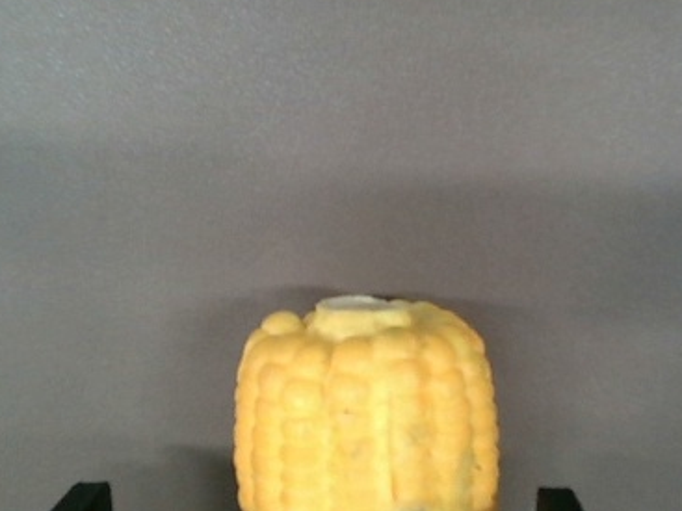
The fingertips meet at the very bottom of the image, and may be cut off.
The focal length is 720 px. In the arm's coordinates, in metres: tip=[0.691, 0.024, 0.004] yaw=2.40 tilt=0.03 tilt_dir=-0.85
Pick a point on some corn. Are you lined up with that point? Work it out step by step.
Corn: pixel (367, 415)
Spot straight below the gripper: (331, 504)
Gap right in the image: about 0.010 m
Gap up in the image: about 0.035 m
Image right, in the arm's axes = (cos(yaw), sin(yaw)) = (cos(2.40), sin(2.40)) = (-0.737, 0.675)
Image up, in the arm's axes = (-sin(yaw), cos(yaw)) = (-0.675, -0.737)
Move = gap right * image right + gap up * image up = 0.010 * (-0.737, 0.675) + 0.035 * (-0.675, -0.737) = (-0.031, -0.019) m
New position = tip + move = (0.691, 0.024) + (-0.031, -0.019) = (0.660, 0.005) m
Length of the move = sqrt((-0.031)^2 + (-0.019)^2) = 0.036 m
Lined up (within 0.02 m)? 0.036 >= 0.02, so no
